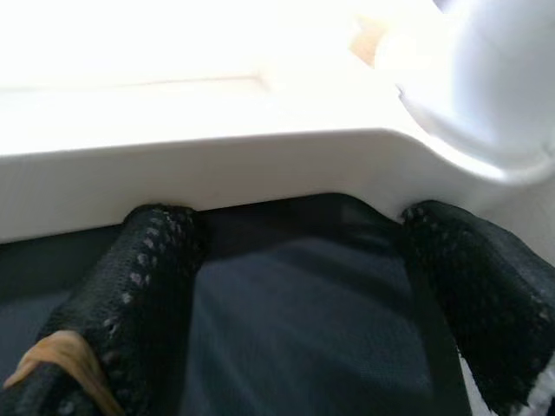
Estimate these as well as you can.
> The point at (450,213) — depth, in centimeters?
8.4 cm
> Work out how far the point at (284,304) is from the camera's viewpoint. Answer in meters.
0.085 m
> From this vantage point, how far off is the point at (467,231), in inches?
3.0 in
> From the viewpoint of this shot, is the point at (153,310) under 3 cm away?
No
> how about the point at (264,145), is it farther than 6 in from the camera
No
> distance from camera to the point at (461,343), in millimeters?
64 mm
